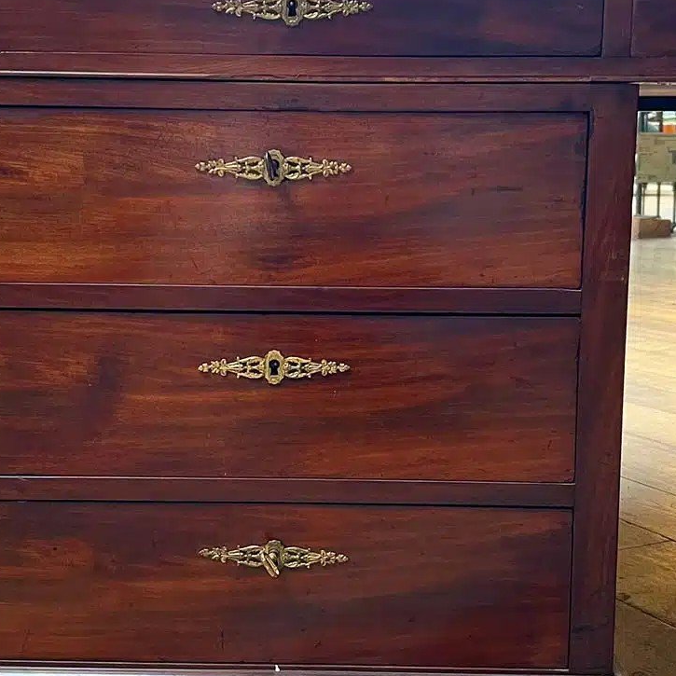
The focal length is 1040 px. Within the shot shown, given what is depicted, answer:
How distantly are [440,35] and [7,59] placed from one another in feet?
1.33

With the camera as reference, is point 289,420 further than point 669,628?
No

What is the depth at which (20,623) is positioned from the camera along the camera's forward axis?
106 cm

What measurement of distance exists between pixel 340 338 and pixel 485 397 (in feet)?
0.50

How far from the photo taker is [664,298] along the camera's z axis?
415cm

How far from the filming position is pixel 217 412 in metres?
1.03

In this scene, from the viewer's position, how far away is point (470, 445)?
1.03 m

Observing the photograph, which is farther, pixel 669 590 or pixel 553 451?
pixel 669 590

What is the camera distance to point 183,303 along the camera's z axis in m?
1.01

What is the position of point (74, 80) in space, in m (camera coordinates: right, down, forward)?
(-0.25, -0.24, 0.98)

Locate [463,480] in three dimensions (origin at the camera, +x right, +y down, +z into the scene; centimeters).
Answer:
(12, 14, 103)

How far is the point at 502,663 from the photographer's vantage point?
106cm

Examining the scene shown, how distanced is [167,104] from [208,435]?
32 cm

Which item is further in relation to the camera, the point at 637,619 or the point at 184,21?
the point at 637,619

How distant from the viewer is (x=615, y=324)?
1005mm

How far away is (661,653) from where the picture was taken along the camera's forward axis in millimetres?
1274

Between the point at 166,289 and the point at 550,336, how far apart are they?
0.38 metres

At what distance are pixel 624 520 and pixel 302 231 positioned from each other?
3.20 ft

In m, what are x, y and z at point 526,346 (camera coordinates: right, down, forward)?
(0.18, 0.01, 1.01)

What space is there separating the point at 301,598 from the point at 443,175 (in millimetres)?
441

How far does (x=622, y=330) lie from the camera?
1.00 metres
